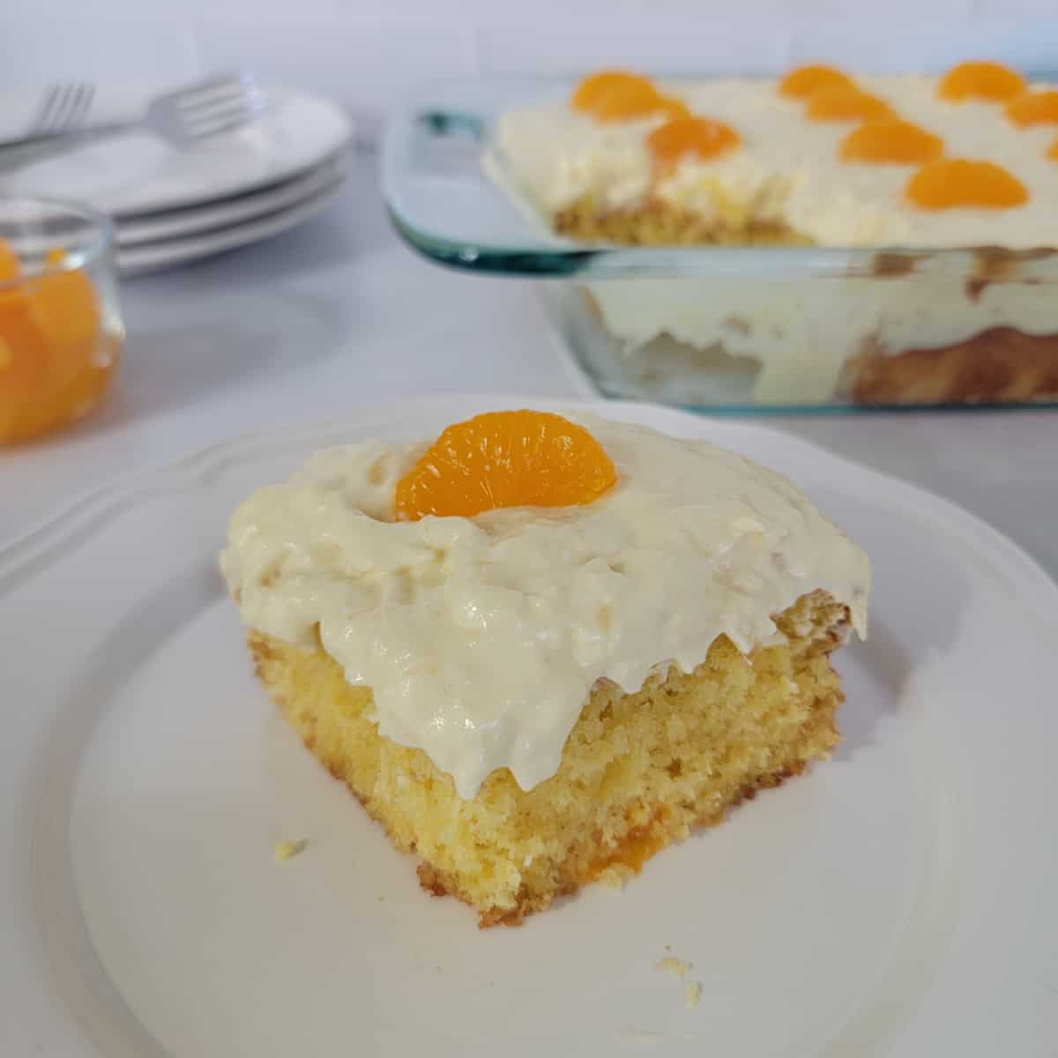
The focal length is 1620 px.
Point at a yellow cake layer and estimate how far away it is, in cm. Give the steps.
Position in the image: (597, 774)
Edges: (360, 795), (834, 724)
Size in pixels = √((834 - 360)² + (795 - 724)²) = 479 px
Physical size ≈ 7.2 cm
Depth = focal length × physical size / size in pixels = 1620 × 7.2 / 479 = 24.4 cm
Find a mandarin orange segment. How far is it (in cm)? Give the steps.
Position in the image: (506, 467)
Edges: (398, 482), (605, 453)
Size in pixels = √((605 - 398)² + (482 - 453)²) = 209 px
Physical size ≈ 3.2 cm
Depth = focal length × physical size / size in pixels = 1620 × 3.2 / 209 = 24.8 cm
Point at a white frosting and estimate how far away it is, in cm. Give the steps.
Position in the image: (527, 591)
Edges: (242, 612), (866, 559)
Size in pixels = √((866 - 242)² + (612 - 559)²) = 626 px
Physical size ≈ 9.0 cm
Depth = focal length × physical size / size in pixels = 1620 × 9.0 / 626 = 23.3 cm
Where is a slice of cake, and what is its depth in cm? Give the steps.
Position in the image: (544, 639)
Edges: (248, 623), (861, 629)
Size in pixels = √((861 - 248)² + (629 - 623)²) = 613 px
Physical size ≈ 9.1 cm
Depth = focal length × physical size / size in pixels = 1620 × 9.1 / 613 = 24.0 cm
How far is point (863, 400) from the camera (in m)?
0.342
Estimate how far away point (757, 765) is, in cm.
25.1
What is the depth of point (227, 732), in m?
0.260
